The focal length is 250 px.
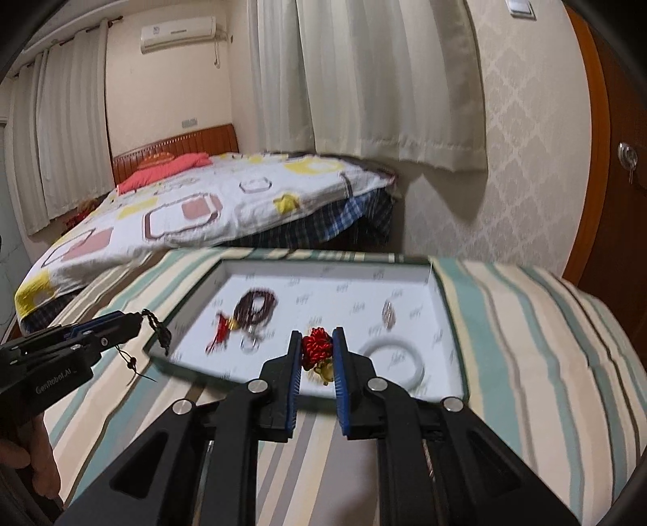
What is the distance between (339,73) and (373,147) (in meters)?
0.37

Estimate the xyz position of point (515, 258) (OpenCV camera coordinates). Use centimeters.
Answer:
(63.3, -5.8, 58.9)

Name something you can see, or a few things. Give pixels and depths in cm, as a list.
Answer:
- patterned quilt (194, 210): 69.1 cm
- red knotted charm (317, 348): 10.8 cm

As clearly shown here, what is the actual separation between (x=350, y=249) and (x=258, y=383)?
106.1cm

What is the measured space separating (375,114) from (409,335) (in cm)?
80.4

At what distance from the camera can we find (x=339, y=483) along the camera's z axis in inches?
5.50

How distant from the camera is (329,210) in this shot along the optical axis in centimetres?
84.5

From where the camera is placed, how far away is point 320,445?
0.17 metres

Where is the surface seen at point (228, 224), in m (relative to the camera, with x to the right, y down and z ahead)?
(-0.251, -0.152, 0.673)

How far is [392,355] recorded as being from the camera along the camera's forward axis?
24.2 cm

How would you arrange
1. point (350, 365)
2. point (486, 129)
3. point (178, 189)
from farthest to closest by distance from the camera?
1. point (178, 189)
2. point (486, 129)
3. point (350, 365)

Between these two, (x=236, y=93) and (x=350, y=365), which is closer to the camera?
(x=350, y=365)

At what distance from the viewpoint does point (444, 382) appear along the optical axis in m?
0.20

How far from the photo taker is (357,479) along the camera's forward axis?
141 mm

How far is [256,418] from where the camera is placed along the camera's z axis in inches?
2.52

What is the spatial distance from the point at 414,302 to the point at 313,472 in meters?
0.24

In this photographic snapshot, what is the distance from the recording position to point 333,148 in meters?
1.02

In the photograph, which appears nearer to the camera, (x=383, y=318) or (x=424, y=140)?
(x=383, y=318)
